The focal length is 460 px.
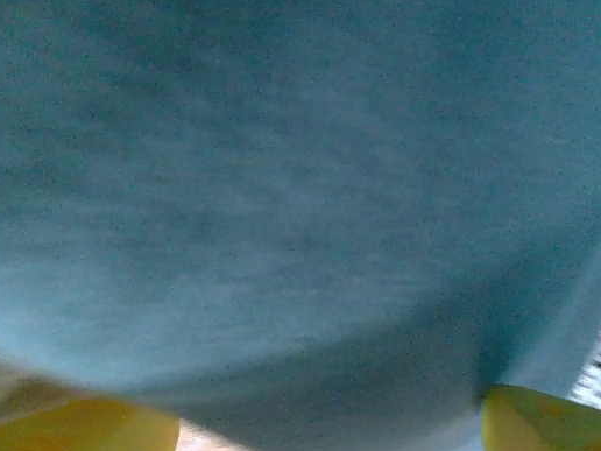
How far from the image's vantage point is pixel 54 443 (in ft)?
0.23

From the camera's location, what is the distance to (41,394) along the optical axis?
0.243ft

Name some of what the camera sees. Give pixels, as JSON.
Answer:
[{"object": "grey cloth", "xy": [299, 195]}]

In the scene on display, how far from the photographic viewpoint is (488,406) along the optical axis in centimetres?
8.8

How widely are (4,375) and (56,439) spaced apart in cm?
1.3

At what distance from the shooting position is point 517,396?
79 mm

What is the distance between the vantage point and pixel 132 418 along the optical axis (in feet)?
0.25

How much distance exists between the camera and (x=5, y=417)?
2.85 inches

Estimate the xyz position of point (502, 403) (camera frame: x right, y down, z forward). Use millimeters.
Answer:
(37, 33, 81)

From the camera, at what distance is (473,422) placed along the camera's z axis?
4.09 inches

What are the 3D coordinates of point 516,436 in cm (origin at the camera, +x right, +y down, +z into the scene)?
(3.7, 3.7, 7.5)

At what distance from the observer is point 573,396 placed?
0.34m
